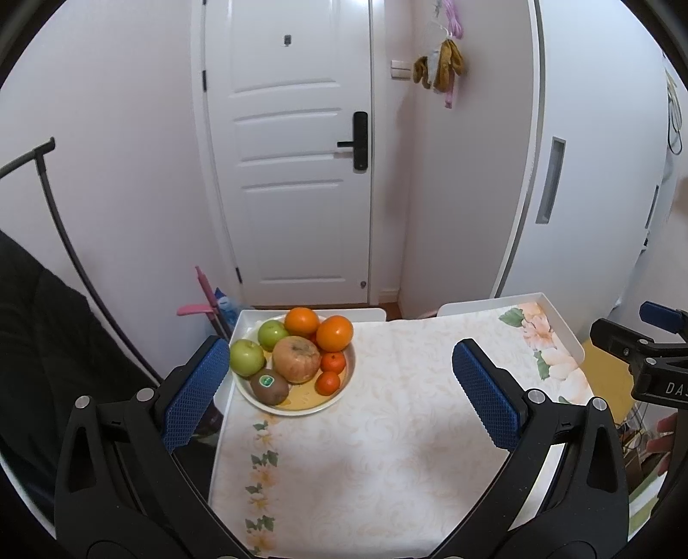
Please compute the straight-line distance between the stickered kiwi at (269,386) and point (357,174). [centimeters] Tell me briefly.
104.3 cm or so.

Q: distance between the big reddish apple at (297,359) and the table at (387,452), in centimeters? Answer in a sentence.
They're about 18.0 cm apart.

which is nearer, the big reddish apple at (297,359) or point (527,247)
Reply in plain English.
The big reddish apple at (297,359), by the look of it.

camera to the pale plate at (309,400) distance pls
[centimeters] Answer in a sentence.
The depth is 34.7 cm.

Can you tell how far the stickered kiwi at (269,386) is from the camera, in centimeters? Tell me briefly.
Close to 32.7 cm.

Find the distance between point (357,174) and the camera. [centimeters] Tell me briefly.
Close to 117.5 cm.

Estimate how far point (351,378) lies from the pale plate at (309,400) in the physical scene. [centimeters] Answer in a sentence.
That's roughly 7.0 cm.

Let me know the depth of the table at (387,452). [centimeters] Tell me briefly.
Approximately 28.1 cm.

